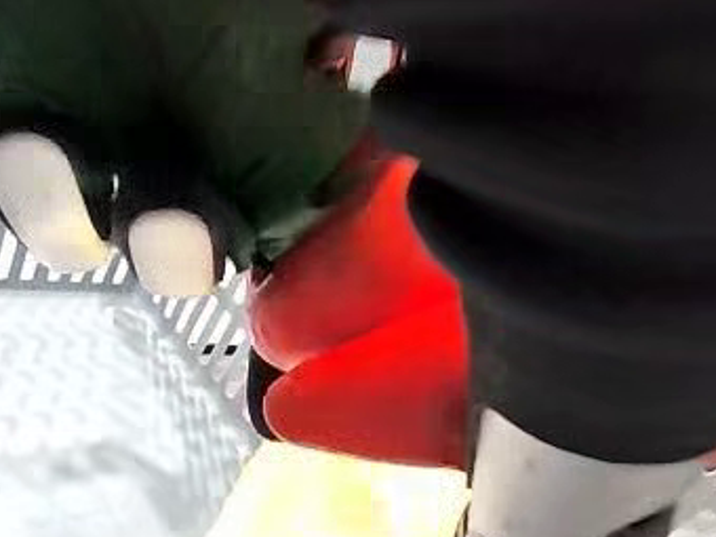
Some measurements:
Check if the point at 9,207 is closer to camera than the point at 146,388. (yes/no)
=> yes
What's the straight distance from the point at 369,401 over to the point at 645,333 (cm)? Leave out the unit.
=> 5.4
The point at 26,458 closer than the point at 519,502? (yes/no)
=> no
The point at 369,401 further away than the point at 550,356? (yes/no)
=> yes
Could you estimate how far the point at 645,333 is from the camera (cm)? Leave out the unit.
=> 6.3
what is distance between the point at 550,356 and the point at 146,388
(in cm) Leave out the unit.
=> 28.1
